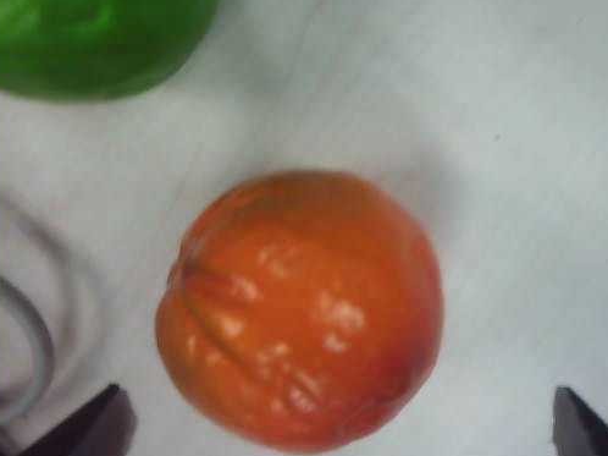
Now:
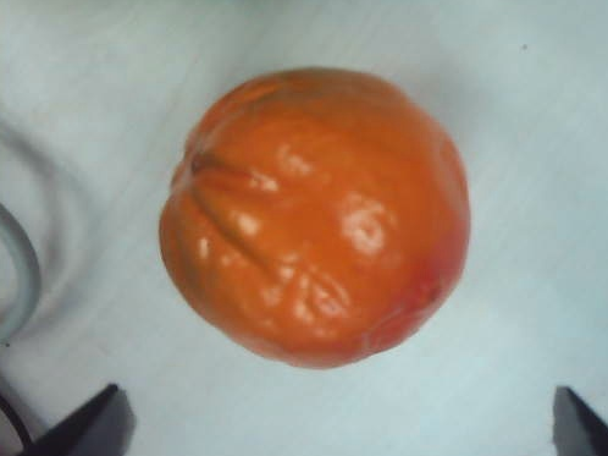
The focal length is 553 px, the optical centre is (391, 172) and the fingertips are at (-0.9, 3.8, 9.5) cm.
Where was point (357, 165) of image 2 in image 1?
[328, 269]
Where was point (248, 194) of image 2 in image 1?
[230, 299]
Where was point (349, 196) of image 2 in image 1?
[322, 298]
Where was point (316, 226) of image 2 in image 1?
[291, 328]
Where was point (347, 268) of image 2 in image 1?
[319, 366]
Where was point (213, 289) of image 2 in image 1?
[199, 385]
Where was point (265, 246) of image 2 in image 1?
[245, 347]
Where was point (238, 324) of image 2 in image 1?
[224, 418]
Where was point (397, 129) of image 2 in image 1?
[367, 232]
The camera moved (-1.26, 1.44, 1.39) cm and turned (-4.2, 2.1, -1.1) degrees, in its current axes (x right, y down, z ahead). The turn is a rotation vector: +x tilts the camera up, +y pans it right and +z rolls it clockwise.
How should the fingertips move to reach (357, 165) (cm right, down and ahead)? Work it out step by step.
Match in image 1: (328, 269)
Lens distortion: small
Corrected for the turn = (328, 269) rotated by (4.2, -2.1, 1.1) degrees = (307, 227)
Shift in y = 227 - 165 = 62 px
Pixels from centre = 227 - 172 = 55 px
Depth = (focal length * move down - pixels from centre * move ahead) / shift = (553 * 1.44 - 55 * 1.39) / 62 = (796.32 - 76.45) / 62 = 719.87 / 62 = 11.6 cm
Right of the camera = (x - centre x) * depth / focal length = (357 - 391) * 11.6 / 553 = -0.7 cm
Down from the camera = (y - centre y) * depth / focal length = (165 - 172) * 11.6 / 553 = -0.1 cm
Offset = (right, down, depth) - fingertips = (-0.7, -0.1, 11.6) - (-0.9, 3.8, 9.5) = (0.2, -3.9, 2.1) cm
If I closed now, would that point be between the fingertips? no
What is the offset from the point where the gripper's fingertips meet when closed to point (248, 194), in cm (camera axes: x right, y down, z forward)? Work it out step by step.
Match in image 1: (230, 299)
Lens distortion: small
Corrected for the turn = (230, 299) rotated by (4.2, -2.1, 1.1) degrees = (208, 255)
Shift in y = 255 - 194 = 61 px
Pixels from centre = 255 - 172 = 83 px
Depth = (focal length * move down - pixels from centre * move ahead) / shift = (553 * 1.44 - 83 * 1.39) / 61 = (796.32 - 115.37) / 61 = 680.95 / 61 = 11.2 cm
Right of the camera = (x - centre x) * depth / focal length = (248 - 391) * 11.2 / 553 = -2.9 cm
Down from the camera = (y - centre y) * depth / focal length = (194 - 172) * 11.2 / 553 = 0.4 cm
Offset = (right, down, depth) - fingertips = (-2.9, 0.4, 11.2) - (-0.9, 3.8, 9.5) = (-2.0, -3.4, 1.7) cm
If I closed now, would that point be between the fingertips? no
